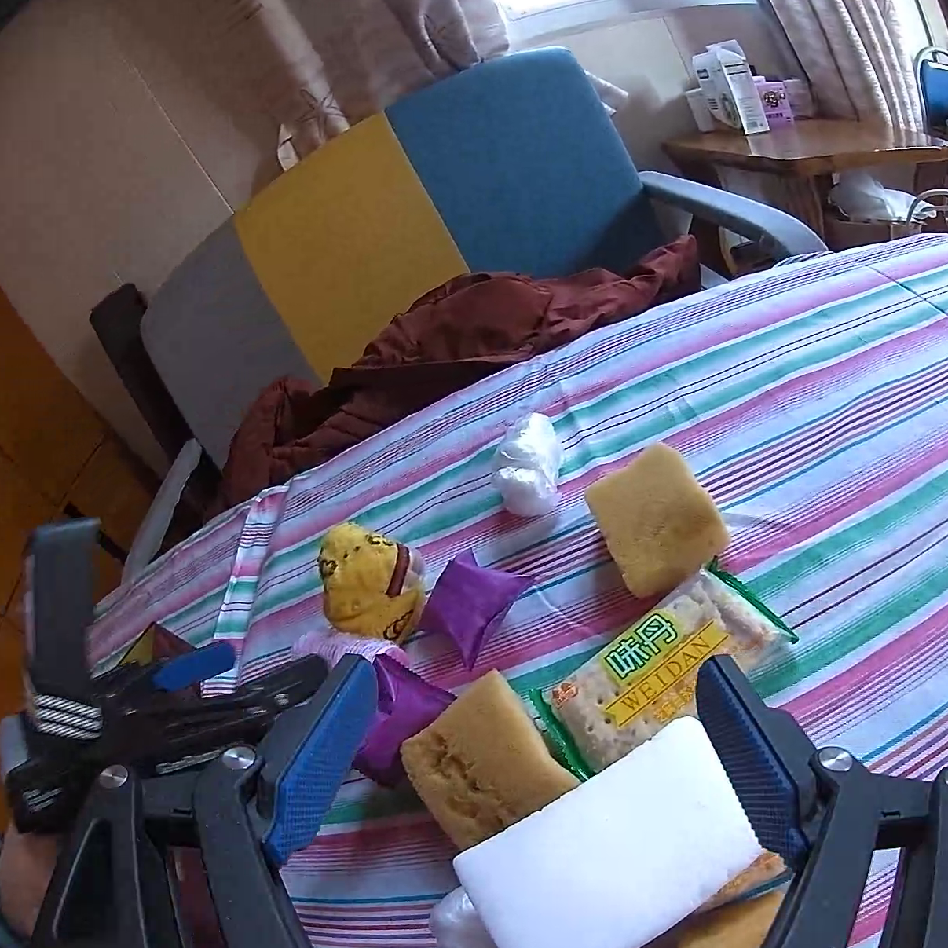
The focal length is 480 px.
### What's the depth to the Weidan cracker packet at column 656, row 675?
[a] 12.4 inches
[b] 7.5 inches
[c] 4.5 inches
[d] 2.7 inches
[b] 7.5 inches

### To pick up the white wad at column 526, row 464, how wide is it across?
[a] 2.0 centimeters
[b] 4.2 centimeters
[b] 4.2 centimeters

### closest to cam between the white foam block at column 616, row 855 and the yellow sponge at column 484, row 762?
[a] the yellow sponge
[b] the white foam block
[b] the white foam block

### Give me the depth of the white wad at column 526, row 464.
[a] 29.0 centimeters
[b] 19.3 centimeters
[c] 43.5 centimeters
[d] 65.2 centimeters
[a] 29.0 centimeters

